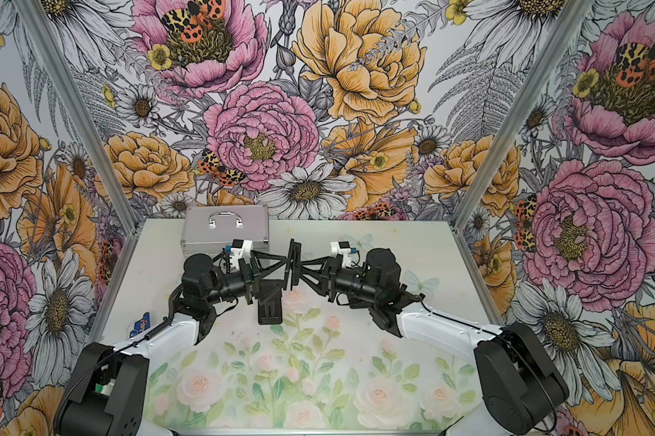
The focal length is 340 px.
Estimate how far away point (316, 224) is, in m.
1.281
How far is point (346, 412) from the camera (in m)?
0.838
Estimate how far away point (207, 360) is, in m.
0.917
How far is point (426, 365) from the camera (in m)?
0.909
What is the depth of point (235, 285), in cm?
72.8
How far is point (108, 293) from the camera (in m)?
1.109
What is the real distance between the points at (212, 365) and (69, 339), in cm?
38.7
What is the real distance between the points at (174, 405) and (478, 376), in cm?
67.6
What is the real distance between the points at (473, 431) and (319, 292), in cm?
37.4
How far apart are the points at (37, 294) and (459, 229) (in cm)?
133.0
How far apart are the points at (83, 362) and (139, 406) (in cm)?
9.7
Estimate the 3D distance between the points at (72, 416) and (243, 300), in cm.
61.3
